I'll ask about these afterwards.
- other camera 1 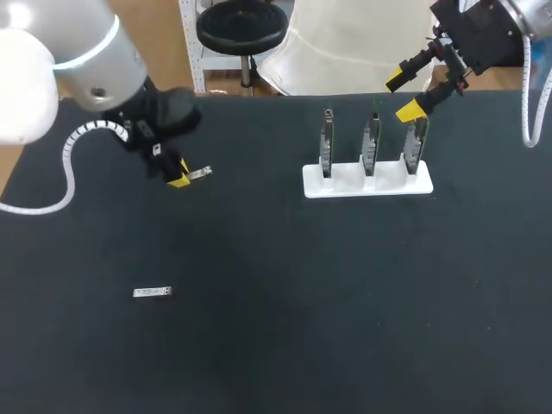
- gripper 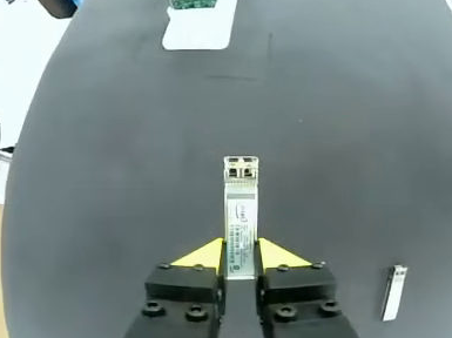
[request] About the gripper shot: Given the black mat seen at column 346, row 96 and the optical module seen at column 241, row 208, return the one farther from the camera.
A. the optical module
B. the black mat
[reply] B.
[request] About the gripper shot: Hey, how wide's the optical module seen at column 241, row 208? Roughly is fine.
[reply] 14 millimeters
